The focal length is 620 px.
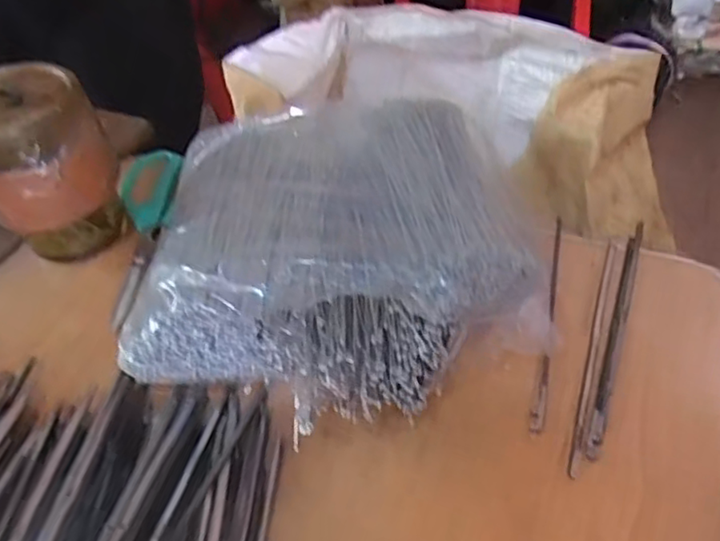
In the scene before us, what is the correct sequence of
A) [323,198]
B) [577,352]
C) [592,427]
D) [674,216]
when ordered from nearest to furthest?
1. [592,427]
2. [577,352]
3. [323,198]
4. [674,216]

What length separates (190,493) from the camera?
11.73 inches

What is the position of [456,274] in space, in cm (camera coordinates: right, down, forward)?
(5.0, 0.2, 31.8)

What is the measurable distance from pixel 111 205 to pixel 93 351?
0.11 metres

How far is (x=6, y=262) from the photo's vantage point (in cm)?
44.4

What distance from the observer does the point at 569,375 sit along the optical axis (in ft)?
1.07

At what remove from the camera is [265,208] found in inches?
14.46

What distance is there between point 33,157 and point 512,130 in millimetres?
353

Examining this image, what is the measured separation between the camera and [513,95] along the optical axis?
1.685 ft

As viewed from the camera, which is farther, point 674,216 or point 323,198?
point 674,216

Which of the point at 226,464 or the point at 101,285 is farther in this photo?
the point at 101,285

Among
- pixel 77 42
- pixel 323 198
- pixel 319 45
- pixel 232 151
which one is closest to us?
pixel 323 198

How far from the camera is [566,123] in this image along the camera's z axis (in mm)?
437

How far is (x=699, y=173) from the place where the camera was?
1.42 metres

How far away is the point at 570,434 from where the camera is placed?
0.30 m

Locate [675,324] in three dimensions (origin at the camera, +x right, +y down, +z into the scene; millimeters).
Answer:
(188, 32, 357)

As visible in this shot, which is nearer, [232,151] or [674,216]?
[232,151]

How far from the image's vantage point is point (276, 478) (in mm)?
304

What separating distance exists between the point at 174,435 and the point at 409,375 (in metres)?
0.13

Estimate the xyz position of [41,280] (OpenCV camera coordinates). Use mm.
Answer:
(-214, 8, 432)

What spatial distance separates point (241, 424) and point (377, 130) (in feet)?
0.68

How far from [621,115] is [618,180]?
0.146 feet

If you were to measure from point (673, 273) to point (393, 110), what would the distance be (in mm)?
213
